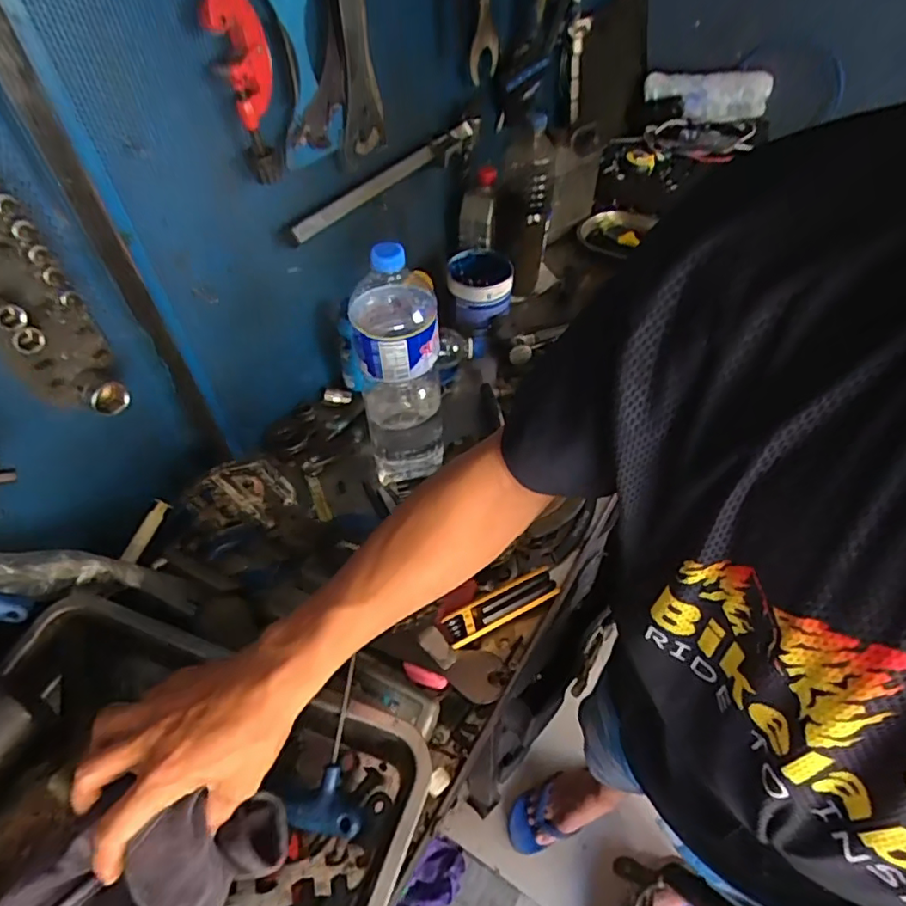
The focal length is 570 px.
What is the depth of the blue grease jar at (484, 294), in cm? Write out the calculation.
Edges: (479, 249), (479, 328)
Real size ~ 12.7 cm
Apparent size = 328 - 249 = 79 px
Depth = focal length * real size / apparent size = 570 * 12.7 / 79 = 91.6 cm
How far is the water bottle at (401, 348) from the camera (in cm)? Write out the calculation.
Edges: (379, 243), (423, 478)
Real size ~ 26.8 cm
Apparent size = sqrt((423 - 379)**2 + (478 - 243)**2) = 239 px
Depth = focal length * real size / apparent size = 570 * 26.8 / 239 = 63.9 cm
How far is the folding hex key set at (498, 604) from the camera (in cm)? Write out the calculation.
Edges: (444, 638), (554, 578)
Real size ~ 13.0 cm
Apparent size = sqrt((554 - 444)**2 + (638 - 578)**2) = 125 px
Depth = focal length * real size / apparent size = 570 * 13.0 / 125 = 59.3 cm
